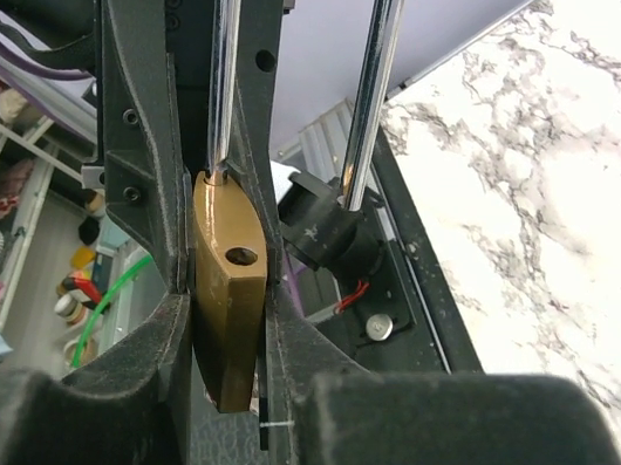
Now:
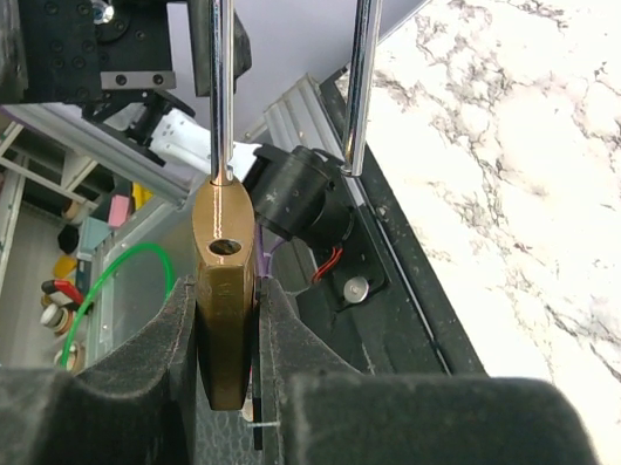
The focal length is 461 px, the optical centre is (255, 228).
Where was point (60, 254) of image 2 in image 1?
[79, 245]
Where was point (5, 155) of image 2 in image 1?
[36, 143]
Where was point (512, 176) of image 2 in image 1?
[553, 230]
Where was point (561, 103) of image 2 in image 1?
[612, 160]
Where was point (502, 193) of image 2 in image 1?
[540, 247]
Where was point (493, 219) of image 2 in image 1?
[529, 272]
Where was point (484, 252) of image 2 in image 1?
[516, 305]
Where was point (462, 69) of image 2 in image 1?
[508, 112]
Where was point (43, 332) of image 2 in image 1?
[56, 320]
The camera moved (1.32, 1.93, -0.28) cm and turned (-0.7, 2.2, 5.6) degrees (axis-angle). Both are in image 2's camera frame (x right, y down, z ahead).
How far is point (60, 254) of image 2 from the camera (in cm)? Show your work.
In image 1: (79, 245)
Lens distortion: small
With the camera's turn undone = (79, 245) rotated by (0.7, -2.2, -5.6) degrees = (61, 258)
Shift in y = 258 - 254 = 4 px, too small to triangulate
Depth ~ 284.2 cm
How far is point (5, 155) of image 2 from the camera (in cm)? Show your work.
In image 1: (36, 143)
Lens distortion: small
With the camera's turn undone = (36, 143) rotated by (0.7, -2.2, -5.6) degrees = (6, 159)
Shift in y = 159 - 155 = 4 px, too small to triangulate
Depth ~ 249.4 cm
